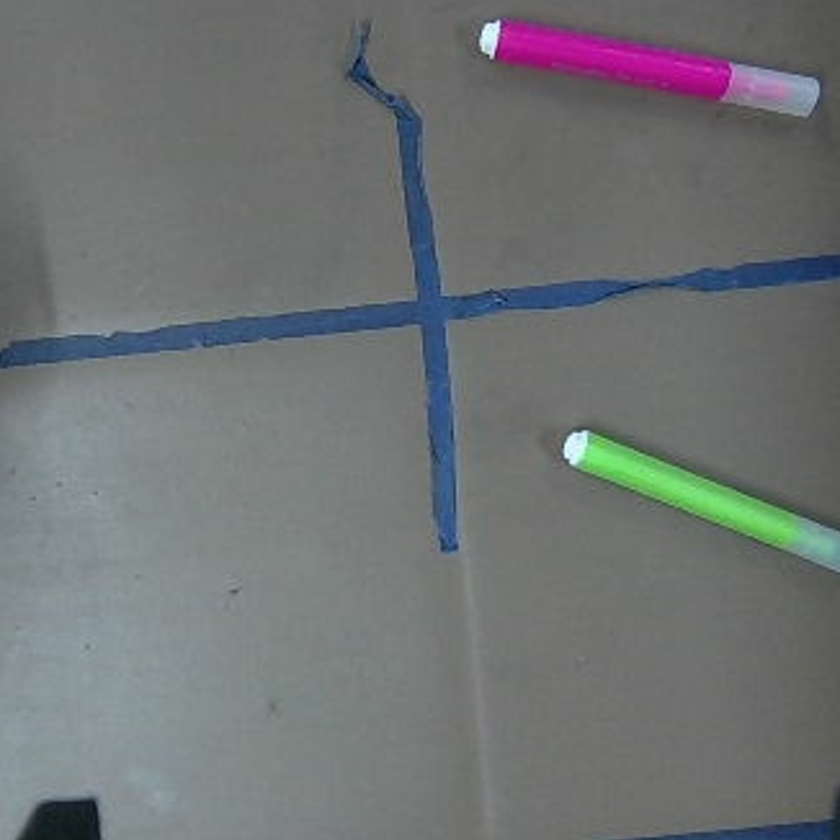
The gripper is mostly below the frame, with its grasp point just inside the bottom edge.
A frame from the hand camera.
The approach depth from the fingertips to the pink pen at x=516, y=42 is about 32.3 centimetres.
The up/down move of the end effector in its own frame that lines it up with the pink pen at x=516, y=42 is 16.5 centimetres up.
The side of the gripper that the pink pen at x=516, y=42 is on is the right.
